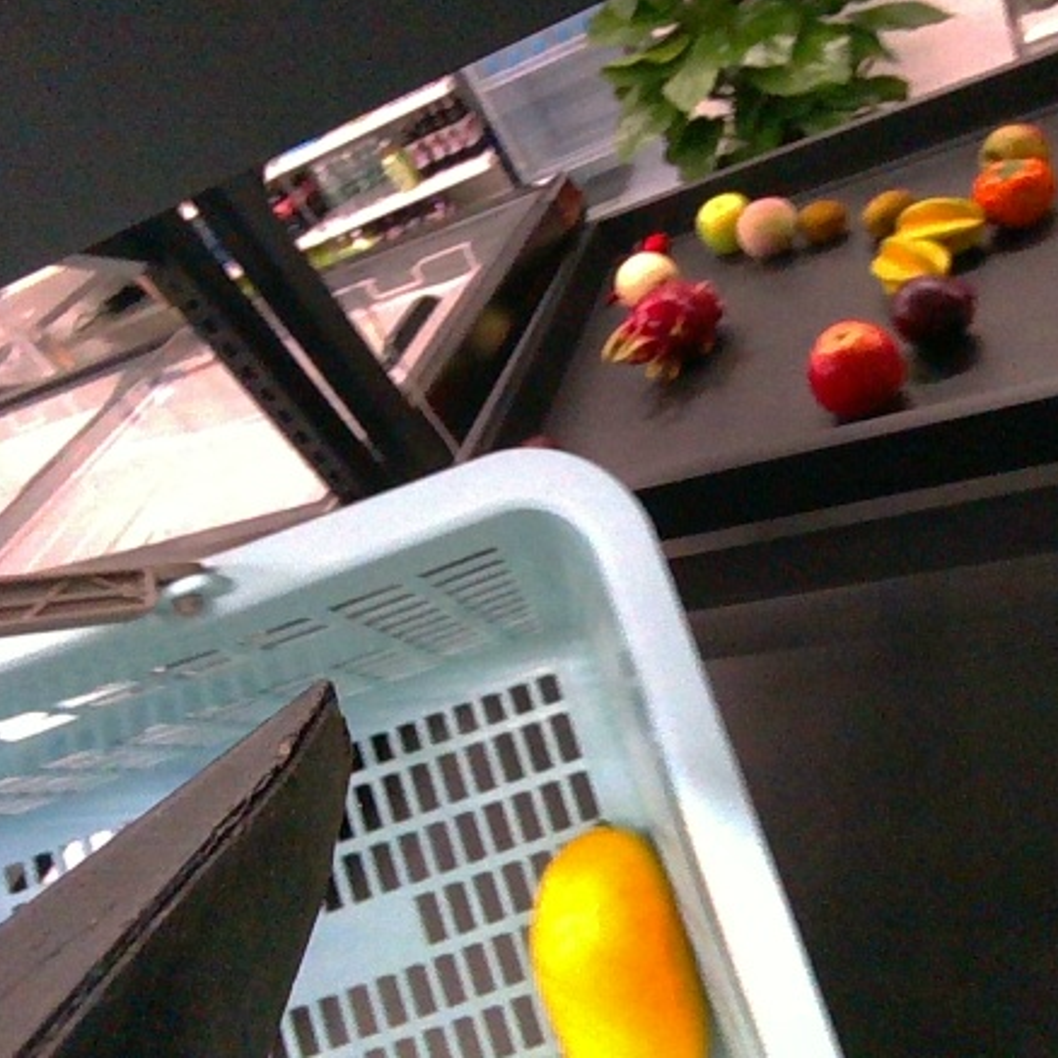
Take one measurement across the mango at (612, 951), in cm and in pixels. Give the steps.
True size ≈ 6.4 cm
Endpoints: (534, 972), (688, 931)
Apparent size = √((688 − 534)² + (972 − 931)²) = 159 px
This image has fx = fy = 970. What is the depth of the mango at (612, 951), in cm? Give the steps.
Distance = focal length × true size / apparent size = 970 × 6.4 / 159 = 39.0 cm
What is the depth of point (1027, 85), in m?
1.259
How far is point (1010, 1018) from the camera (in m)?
0.516
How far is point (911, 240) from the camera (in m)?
1.071
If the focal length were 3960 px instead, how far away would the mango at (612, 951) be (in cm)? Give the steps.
Distance = focal length × true size / apparent size = 3960 × 6.4 / 159 = 159.4 cm
